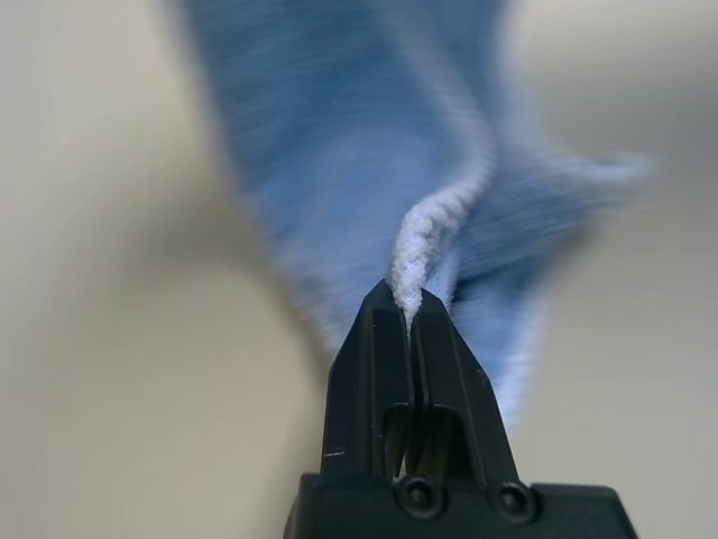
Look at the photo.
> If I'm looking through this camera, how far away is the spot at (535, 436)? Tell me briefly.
About 6.3 in from the camera.
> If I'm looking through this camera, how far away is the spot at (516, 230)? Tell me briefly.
About 6.7 in from the camera.
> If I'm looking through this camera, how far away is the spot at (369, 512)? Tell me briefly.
About 2.3 in from the camera.
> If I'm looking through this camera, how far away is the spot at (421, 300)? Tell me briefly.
About 4.4 in from the camera.
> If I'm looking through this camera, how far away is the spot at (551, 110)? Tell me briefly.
About 8.4 in from the camera.
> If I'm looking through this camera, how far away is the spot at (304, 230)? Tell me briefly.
About 7.4 in from the camera.
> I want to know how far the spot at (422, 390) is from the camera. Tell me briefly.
Close to 3.3 in.
